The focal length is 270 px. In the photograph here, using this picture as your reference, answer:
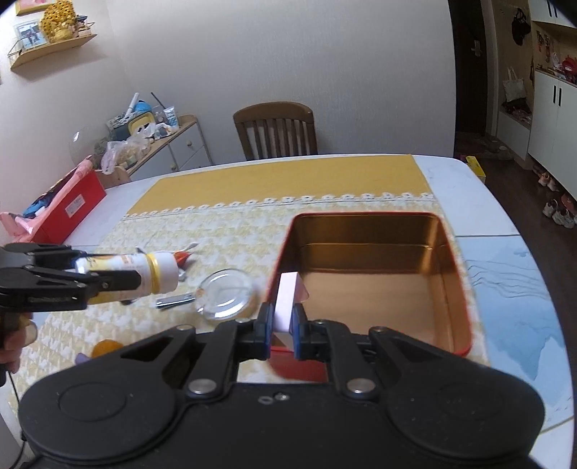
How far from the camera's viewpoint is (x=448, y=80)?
2.864 ft

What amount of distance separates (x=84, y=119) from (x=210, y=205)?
899mm

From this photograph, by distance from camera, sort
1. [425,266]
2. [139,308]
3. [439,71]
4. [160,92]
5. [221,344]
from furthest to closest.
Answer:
1. [160,92]
2. [439,71]
3. [139,308]
4. [425,266]
5. [221,344]

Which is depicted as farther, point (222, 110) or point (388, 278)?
point (222, 110)

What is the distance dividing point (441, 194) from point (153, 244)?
53.0 centimetres

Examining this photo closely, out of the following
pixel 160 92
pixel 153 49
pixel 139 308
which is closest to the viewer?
pixel 139 308

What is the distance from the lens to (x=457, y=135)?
7.184 ft

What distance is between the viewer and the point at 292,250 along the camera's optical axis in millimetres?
319

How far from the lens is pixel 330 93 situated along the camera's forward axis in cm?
105.4

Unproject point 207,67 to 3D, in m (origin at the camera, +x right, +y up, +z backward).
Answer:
(-0.357, 0.846, -1.034)

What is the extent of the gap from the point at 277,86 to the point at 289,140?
266 millimetres

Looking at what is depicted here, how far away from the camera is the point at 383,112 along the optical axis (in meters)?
1.060

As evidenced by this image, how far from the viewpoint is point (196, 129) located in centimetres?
122.1

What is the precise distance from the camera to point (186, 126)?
3.713ft

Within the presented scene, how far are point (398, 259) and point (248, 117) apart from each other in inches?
42.74

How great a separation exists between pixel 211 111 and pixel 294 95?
1.381 ft

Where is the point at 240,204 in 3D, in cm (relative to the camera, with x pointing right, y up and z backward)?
(-7.9, 8.0, -50.1)

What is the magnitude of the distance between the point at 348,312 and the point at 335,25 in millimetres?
1153

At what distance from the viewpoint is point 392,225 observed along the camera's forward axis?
1.012 feet

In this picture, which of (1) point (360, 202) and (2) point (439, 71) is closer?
(1) point (360, 202)

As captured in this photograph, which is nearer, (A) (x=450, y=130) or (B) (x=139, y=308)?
(B) (x=139, y=308)

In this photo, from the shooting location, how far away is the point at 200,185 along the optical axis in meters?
0.605

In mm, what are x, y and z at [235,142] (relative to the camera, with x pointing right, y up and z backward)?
(-241, 535, -1299)
